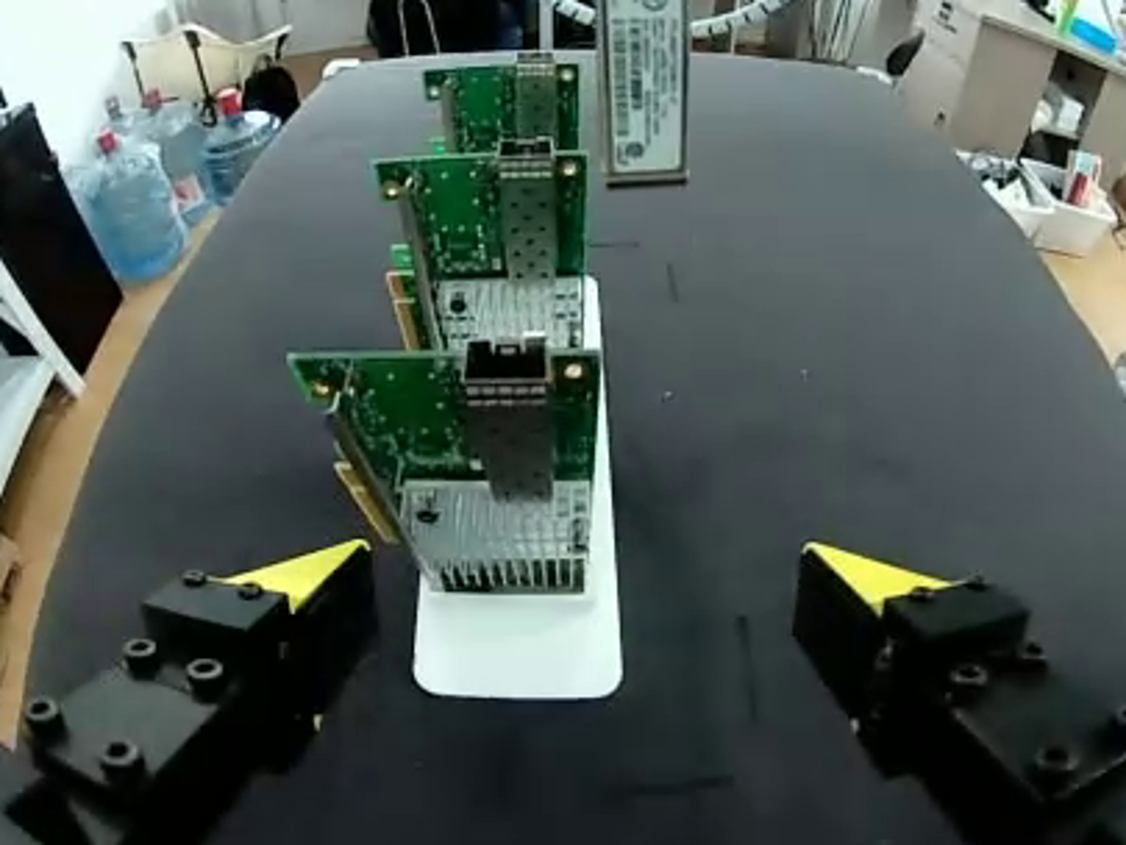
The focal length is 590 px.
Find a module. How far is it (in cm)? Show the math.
Location: (490, 220)
Endpoints: (405, 245), (586, 242)
Size in pixels = sqrt((586 - 405)^2 + (245 - 242)^2) = 181 px
Physical size ≈ 5.7 cm
Depth = focal length * physical size / size in pixels = 590 * 5.7 / 181 = 18.6 cm
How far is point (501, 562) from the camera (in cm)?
17.0
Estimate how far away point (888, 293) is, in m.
0.351
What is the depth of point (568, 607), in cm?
21.5
